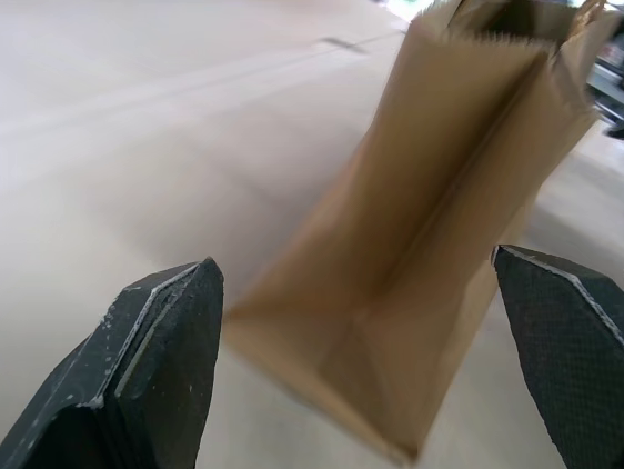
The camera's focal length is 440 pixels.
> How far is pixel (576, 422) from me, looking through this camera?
Approximately 6.9 cm.
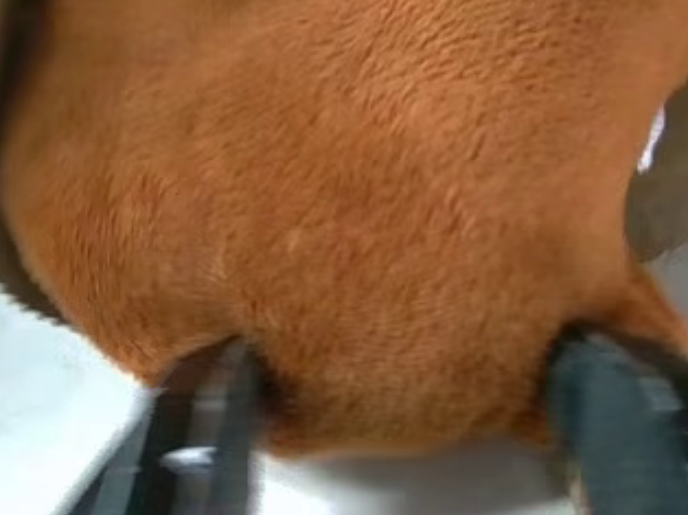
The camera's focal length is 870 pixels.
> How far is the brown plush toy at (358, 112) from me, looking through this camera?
Approximately 9.0 cm.
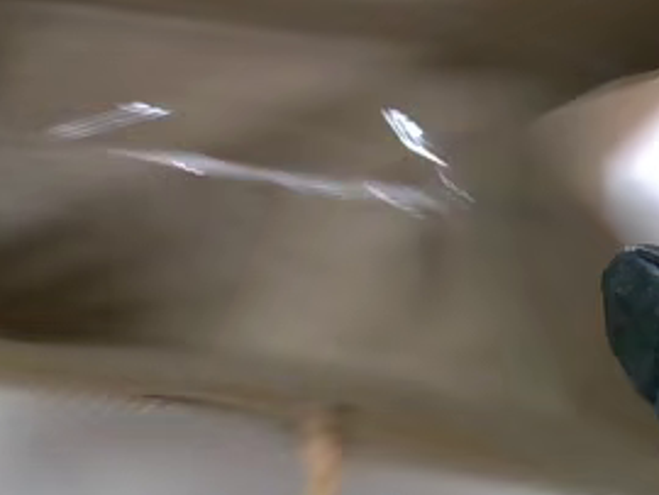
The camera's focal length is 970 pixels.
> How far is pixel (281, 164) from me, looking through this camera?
Approximately 22.0 cm.
